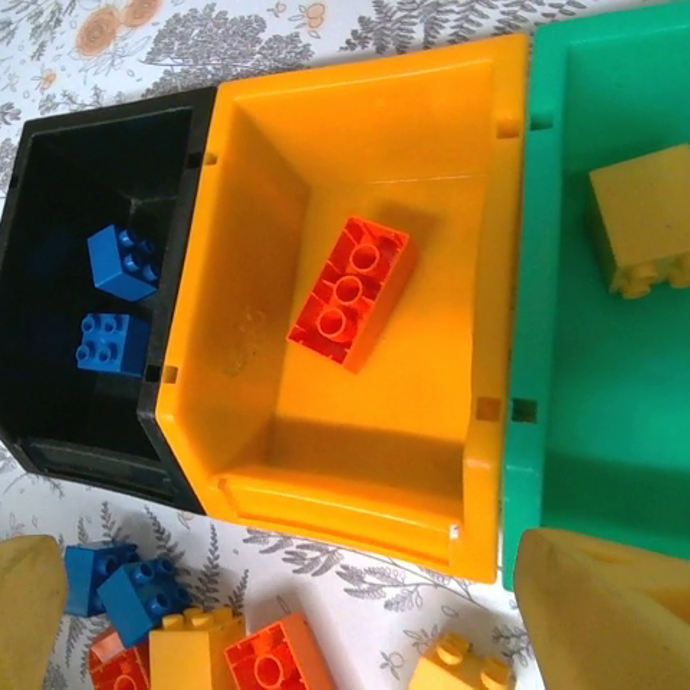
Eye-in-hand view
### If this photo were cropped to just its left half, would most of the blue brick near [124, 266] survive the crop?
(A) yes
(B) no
(A)

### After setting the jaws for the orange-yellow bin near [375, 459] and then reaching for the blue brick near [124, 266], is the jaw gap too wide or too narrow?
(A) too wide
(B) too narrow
(A)

